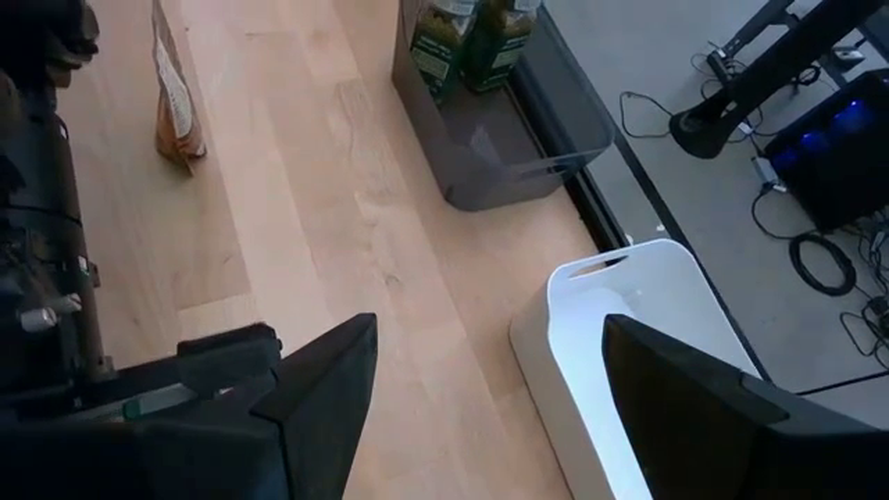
As far as I can tell, the white bin at (x=675, y=293) is 34.7 centimetres from the camera.
Relative to the end effector, the white bin at (x=675, y=293) falls on the right.
